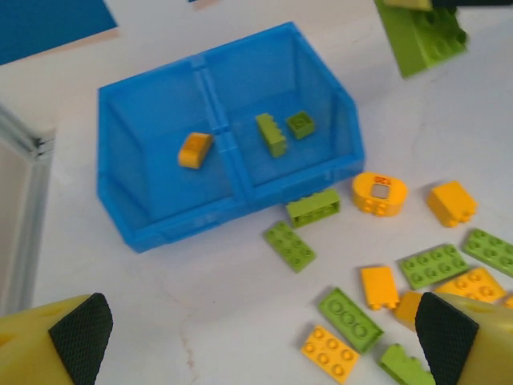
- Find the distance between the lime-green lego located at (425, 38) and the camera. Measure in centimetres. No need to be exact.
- 17 cm
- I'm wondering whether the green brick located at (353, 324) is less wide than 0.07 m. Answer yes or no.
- yes
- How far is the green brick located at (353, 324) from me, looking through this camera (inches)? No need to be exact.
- 13 in
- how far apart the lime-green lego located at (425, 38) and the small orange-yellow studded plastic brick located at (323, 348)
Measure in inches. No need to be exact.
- 11 in
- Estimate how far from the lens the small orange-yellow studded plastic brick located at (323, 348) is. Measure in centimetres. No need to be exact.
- 31 cm
